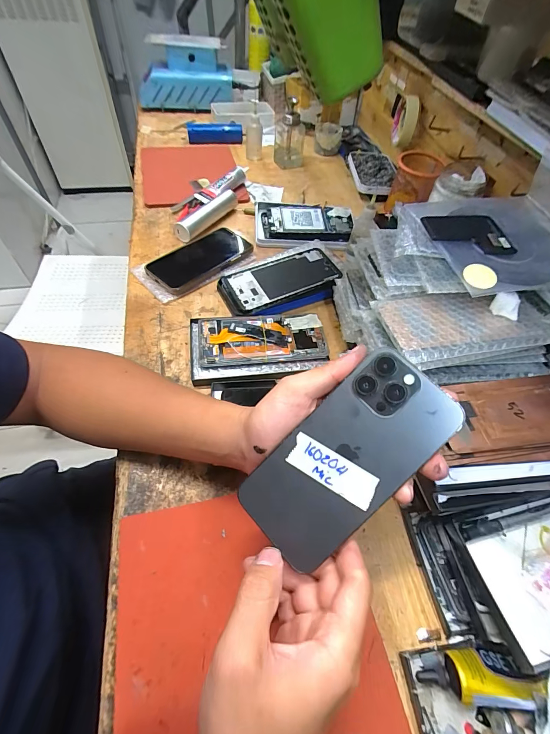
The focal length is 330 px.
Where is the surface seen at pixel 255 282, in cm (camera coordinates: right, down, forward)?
(-2.7, -12.1, 47.2)

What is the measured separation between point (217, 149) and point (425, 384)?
78.2cm

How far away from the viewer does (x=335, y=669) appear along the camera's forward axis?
0.567ft

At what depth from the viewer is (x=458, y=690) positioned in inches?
9.42

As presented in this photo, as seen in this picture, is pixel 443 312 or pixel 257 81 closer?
pixel 443 312

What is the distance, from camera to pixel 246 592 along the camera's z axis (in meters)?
0.188

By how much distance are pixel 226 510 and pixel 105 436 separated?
137 mm

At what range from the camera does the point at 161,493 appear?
0.324 meters

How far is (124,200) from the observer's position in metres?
1.607

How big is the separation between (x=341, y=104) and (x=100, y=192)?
136.6 centimetres

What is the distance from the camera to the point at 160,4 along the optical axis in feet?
5.183

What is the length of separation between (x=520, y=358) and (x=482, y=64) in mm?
404

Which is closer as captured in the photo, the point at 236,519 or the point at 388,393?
the point at 388,393

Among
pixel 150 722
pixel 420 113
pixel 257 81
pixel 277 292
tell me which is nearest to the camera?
pixel 150 722

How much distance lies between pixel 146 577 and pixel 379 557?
8.22 inches

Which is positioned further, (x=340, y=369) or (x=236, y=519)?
(x=236, y=519)

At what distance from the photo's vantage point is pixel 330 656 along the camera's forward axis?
177 millimetres

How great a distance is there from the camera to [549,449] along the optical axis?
288mm

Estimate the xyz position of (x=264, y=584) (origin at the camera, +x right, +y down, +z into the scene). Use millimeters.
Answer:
(-6, 126, 192)

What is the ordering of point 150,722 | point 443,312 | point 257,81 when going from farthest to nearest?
point 257,81, point 443,312, point 150,722

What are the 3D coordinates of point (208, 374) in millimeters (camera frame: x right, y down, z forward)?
(-81, 10, 404)

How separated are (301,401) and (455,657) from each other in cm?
22.7

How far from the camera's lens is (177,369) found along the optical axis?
1.349 ft
